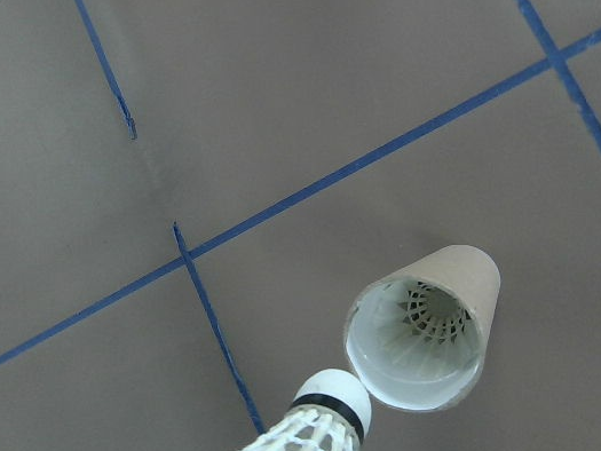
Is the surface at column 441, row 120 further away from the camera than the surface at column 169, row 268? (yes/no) no
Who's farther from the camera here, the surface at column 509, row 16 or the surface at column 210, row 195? The surface at column 210, row 195, it's more distant.
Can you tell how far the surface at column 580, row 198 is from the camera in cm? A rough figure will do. 42 cm.
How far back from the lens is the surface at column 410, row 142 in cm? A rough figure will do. It's roughly 48 cm from the lens.
